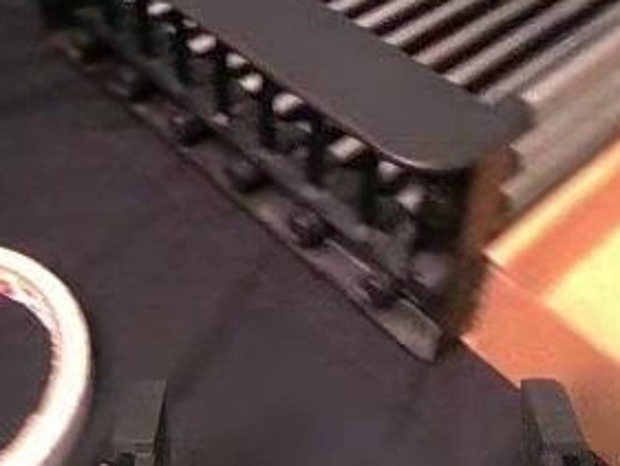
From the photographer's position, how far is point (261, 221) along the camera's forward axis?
0.951 feet

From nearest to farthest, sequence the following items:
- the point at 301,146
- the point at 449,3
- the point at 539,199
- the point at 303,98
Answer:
the point at 303,98 < the point at 539,199 < the point at 301,146 < the point at 449,3

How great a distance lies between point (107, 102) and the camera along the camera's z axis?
13.11 inches

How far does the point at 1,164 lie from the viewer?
1.013 feet

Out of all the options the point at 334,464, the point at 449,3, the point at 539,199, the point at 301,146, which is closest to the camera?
the point at 334,464

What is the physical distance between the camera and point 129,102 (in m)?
0.33

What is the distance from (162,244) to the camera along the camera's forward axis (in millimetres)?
285

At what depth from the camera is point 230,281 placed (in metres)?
0.28

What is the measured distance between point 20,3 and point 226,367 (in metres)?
0.22

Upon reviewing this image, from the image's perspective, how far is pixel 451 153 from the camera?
189 millimetres

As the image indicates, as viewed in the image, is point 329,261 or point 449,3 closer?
point 329,261

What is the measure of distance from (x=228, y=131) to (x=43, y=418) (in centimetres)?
10.9

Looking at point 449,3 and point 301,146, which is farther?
point 449,3

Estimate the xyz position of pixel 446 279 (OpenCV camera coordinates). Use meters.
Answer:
(0.036, 0.012, 0.230)

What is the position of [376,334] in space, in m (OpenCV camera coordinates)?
(0.020, 0.030, 0.262)

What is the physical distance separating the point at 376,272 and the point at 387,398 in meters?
0.04

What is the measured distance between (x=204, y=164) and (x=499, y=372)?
122mm

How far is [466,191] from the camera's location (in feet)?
0.68

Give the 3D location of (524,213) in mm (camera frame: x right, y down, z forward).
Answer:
(62, -6, 251)

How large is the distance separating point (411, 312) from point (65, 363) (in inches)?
3.90

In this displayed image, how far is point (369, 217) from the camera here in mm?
254

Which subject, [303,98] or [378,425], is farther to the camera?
[378,425]

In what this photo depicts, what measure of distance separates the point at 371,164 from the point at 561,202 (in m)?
0.06
